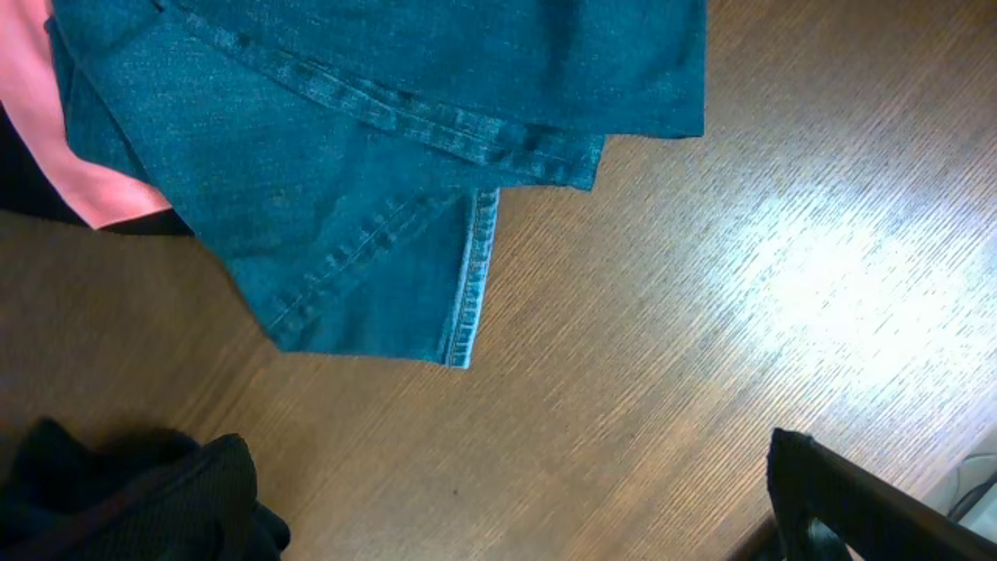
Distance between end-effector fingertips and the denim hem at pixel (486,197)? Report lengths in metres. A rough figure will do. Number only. 0.20
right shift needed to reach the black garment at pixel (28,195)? No.
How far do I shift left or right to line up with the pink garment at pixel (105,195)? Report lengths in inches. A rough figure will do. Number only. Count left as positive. 7
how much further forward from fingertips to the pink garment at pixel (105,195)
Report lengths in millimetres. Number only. 157
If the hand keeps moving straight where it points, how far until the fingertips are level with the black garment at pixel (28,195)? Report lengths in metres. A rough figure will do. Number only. 0.16
